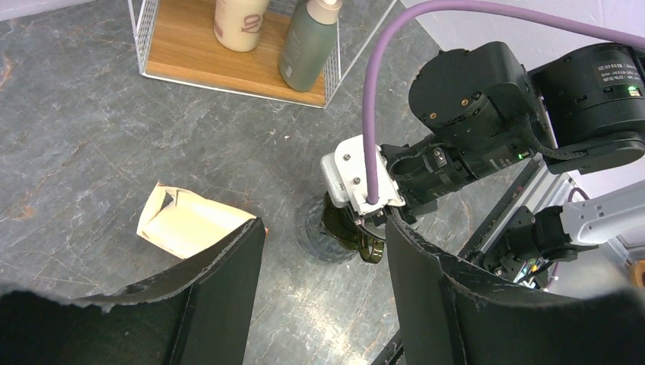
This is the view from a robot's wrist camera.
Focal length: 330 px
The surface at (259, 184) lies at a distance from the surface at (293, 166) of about 2.6 inches.
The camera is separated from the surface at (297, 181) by 21.0 inches.
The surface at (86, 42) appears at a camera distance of 19.1 inches.
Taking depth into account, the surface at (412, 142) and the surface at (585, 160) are 17.1 inches apart.
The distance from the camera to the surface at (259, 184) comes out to 20.0 inches.
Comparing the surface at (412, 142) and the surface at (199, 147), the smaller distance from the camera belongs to the surface at (199, 147).
